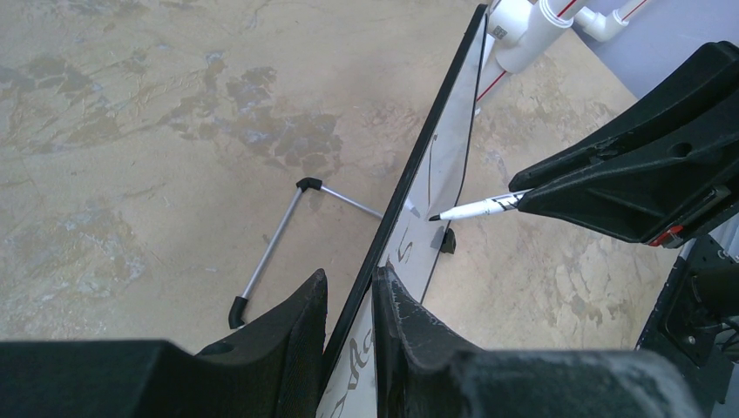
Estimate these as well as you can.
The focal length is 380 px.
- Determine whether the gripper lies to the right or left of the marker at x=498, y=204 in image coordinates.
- Left.
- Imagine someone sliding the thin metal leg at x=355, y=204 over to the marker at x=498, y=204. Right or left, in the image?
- Right.
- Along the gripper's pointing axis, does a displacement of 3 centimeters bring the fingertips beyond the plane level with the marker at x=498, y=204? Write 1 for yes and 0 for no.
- 0
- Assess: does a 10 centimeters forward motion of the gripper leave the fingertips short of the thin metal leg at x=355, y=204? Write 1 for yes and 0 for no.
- 1
